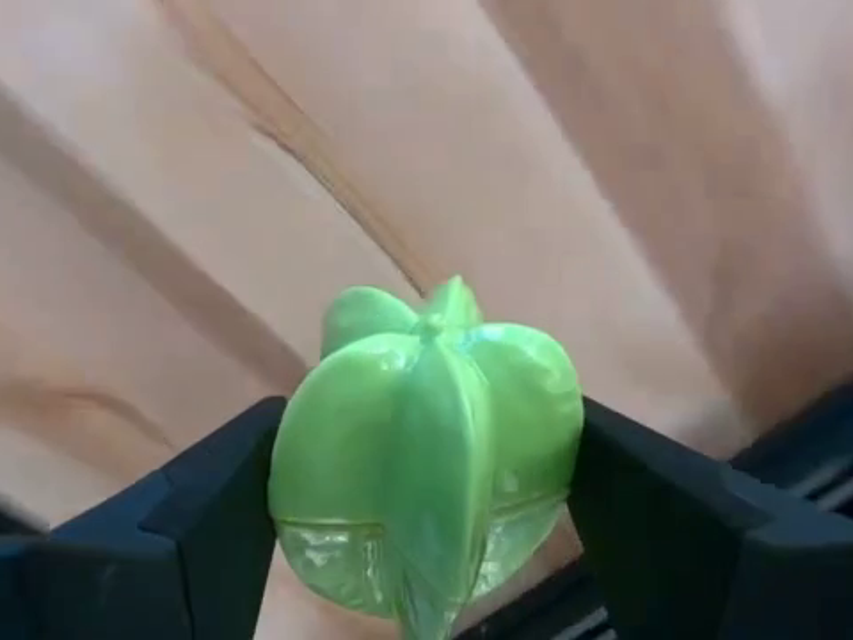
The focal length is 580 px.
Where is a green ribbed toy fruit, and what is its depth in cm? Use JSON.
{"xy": [425, 452], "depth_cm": 8.3}
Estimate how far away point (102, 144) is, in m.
0.125
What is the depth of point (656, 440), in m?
0.085
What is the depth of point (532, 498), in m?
0.091
